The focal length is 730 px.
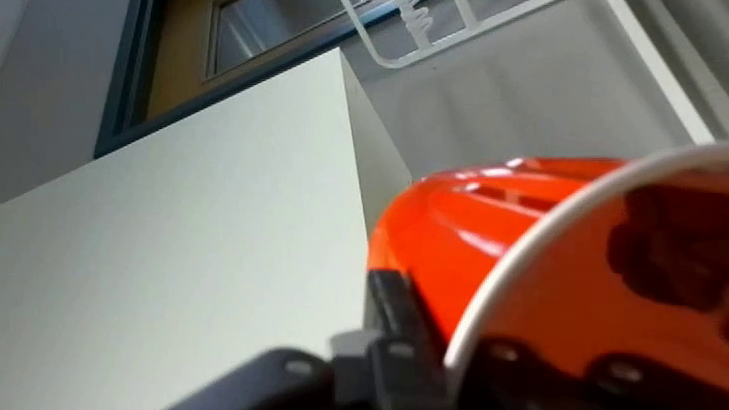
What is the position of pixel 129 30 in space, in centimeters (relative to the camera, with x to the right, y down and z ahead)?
(-88.4, -65.9, 271.0)

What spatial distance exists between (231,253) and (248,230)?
0.04 metres

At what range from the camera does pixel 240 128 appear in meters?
1.12

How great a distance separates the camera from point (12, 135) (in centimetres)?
238.6

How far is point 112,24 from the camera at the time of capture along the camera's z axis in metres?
2.71

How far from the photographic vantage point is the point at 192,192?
1073mm

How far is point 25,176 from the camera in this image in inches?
88.62

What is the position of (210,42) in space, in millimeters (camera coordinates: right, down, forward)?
(-600, -632, 2835)

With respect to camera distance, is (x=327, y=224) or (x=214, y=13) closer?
(x=327, y=224)

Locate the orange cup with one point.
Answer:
(475, 209)

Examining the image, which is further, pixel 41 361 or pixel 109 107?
pixel 109 107

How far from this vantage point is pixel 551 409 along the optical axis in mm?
106

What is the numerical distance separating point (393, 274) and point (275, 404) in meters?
0.06

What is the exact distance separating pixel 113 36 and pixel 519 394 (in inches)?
110.05

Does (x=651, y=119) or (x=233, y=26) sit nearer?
(x=651, y=119)

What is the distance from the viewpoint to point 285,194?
3.230 feet

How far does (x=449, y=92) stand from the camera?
6.330 feet

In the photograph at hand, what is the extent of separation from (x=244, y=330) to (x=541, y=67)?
4.041 ft
